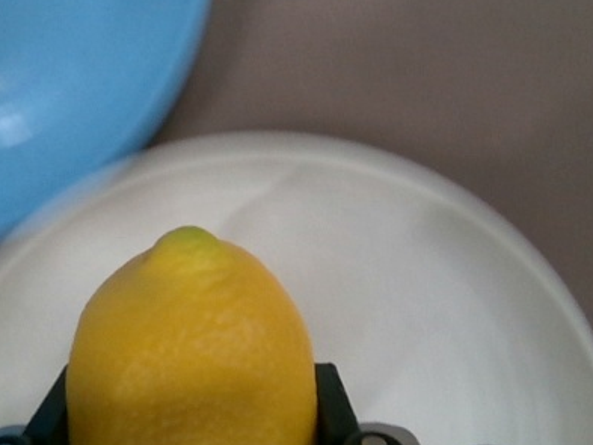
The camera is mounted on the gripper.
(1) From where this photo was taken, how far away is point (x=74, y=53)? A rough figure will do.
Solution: 19 centimetres, roughly.
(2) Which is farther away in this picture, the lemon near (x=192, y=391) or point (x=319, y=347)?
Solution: Point (x=319, y=347) lies farther out.
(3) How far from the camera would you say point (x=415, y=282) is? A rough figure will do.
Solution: Somewhere near 20 centimetres.
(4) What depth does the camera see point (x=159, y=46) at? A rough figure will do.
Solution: It's 18 centimetres away.
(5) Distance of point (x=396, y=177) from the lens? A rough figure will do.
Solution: 20 centimetres.
